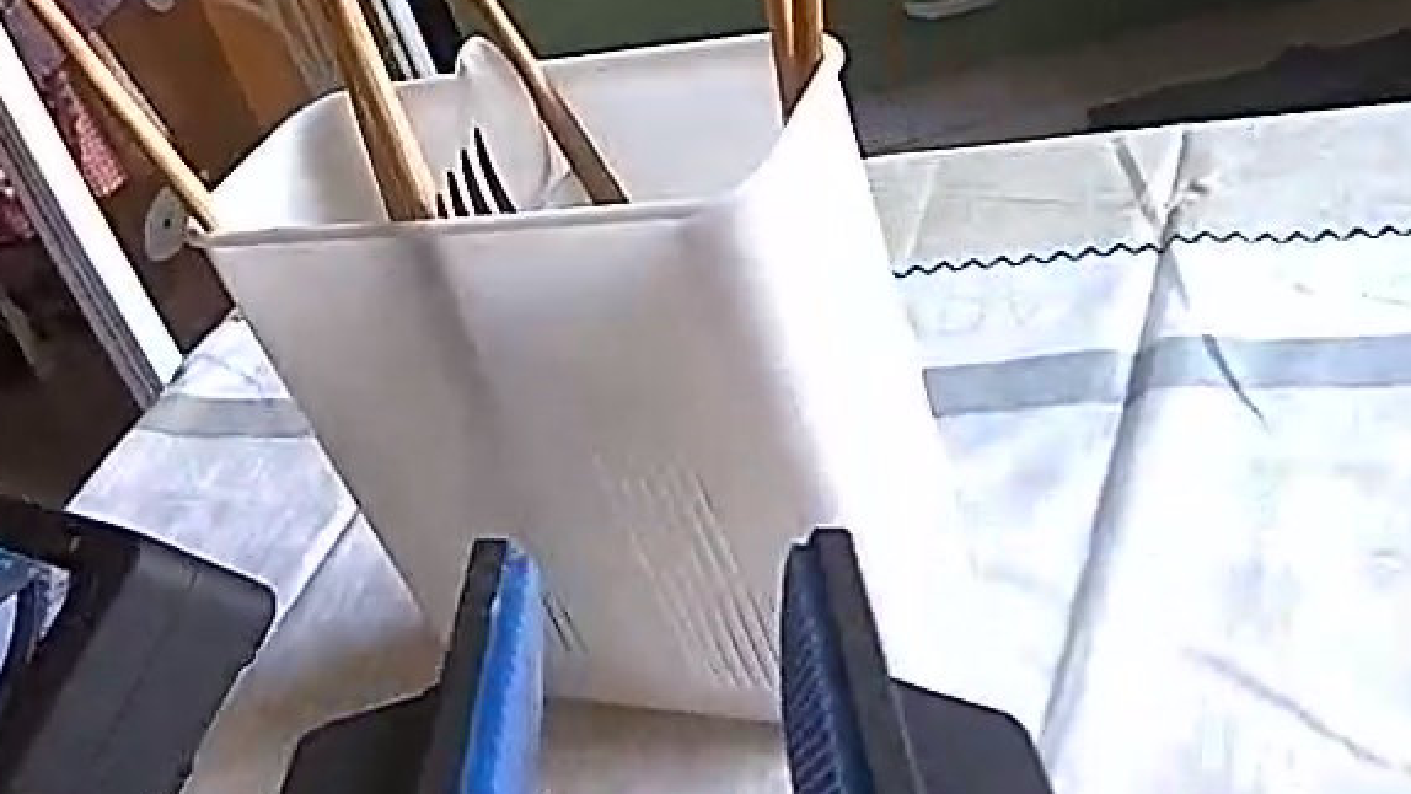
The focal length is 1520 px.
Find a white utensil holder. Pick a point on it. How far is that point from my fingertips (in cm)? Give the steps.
Where the fingertips would meet: at (650, 647), depth: about 12.9 cm
White utensil holder: at (657, 387), depth: about 29.5 cm
Ahead = object depth - fingertip depth = 29.5 - 12.9 = 16.6 cm
Right of the fingertips: about 0.3 cm
Down from the fingertips: about -0.6 cm
Straight-line distance = sqrt(ahead^2 + right^2 + down^2) = sqrt(16.6^2 + 0.3^2 + (-0.6)^2) = 16.6 cm
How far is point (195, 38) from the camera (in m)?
1.348
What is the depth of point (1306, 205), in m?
0.457
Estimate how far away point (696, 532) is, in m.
0.319
